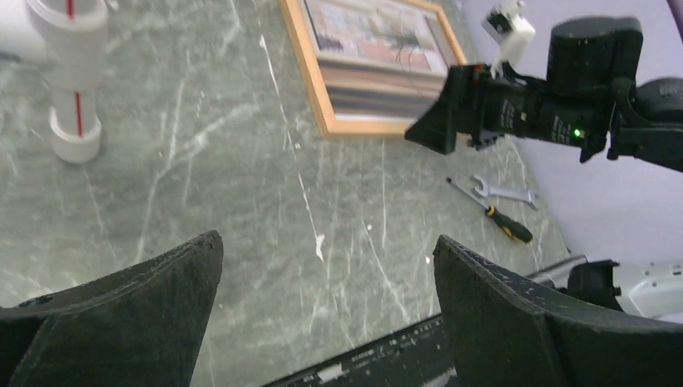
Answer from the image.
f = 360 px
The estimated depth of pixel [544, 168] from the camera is 831 mm.
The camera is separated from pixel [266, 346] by 349 mm.
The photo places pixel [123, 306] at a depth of 81 mm.
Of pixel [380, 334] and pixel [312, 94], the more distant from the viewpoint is pixel [312, 94].
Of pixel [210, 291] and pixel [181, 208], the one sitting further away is pixel [181, 208].
